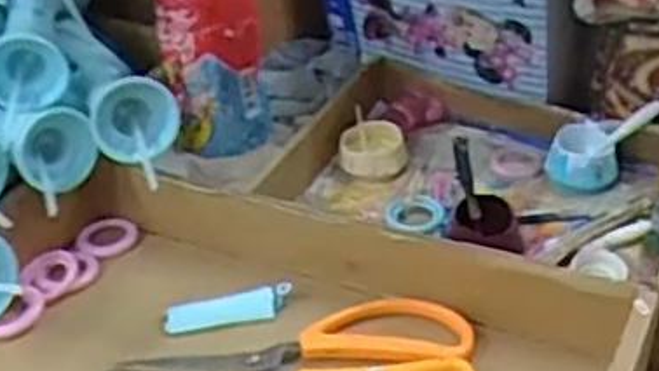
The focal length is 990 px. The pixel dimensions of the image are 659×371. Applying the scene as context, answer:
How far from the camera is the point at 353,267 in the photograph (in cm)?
58.4

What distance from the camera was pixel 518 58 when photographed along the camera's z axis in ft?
2.21

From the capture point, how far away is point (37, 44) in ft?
1.98

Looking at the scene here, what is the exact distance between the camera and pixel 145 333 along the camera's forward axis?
56.5 cm

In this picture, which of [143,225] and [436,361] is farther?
[143,225]

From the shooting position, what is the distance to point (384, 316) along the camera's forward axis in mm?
559

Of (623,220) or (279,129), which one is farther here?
(279,129)

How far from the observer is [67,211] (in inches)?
25.61

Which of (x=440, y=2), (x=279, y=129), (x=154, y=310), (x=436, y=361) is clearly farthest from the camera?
(x=279, y=129)

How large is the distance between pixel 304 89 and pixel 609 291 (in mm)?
283

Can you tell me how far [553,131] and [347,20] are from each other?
0.17 m

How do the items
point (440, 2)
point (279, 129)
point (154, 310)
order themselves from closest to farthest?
point (154, 310)
point (440, 2)
point (279, 129)

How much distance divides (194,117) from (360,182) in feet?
0.40

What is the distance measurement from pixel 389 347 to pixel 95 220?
0.23 m

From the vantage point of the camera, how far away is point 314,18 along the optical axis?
0.74m

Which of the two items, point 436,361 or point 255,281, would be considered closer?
point 436,361

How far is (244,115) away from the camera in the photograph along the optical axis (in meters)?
0.63

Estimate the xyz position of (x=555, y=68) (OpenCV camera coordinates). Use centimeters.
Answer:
(16.3, -8.4, 70.7)

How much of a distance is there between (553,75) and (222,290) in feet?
0.96

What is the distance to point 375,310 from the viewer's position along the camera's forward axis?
558mm

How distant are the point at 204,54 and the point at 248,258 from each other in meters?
0.13

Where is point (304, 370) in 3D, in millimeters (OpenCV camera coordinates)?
(-13, 96, 523)

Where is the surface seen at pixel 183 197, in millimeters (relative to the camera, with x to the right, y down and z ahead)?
(-88, 7, 612)
